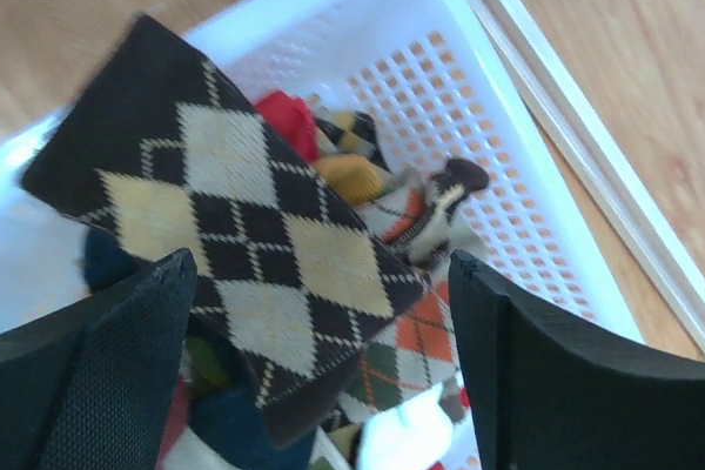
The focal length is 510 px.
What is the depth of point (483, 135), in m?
0.276
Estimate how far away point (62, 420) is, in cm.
7.7
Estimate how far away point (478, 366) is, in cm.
11.5
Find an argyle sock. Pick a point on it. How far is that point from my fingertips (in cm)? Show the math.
Where the fingertips would meet: pixel (322, 263), depth ≈ 14.9 cm
Argyle sock: pixel (239, 223), depth ≈ 19.3 cm
Ahead = object depth − fingertip depth = 19.3 − 14.9 = 4.4 cm
Right of the fingertips ≈ -3.4 cm
Down from the fingertips ≈ -0.9 cm
Distance = √(ahead² + right² + down²) = √(4.4² + (-3.4)² + (-0.9)²) = 5.6 cm
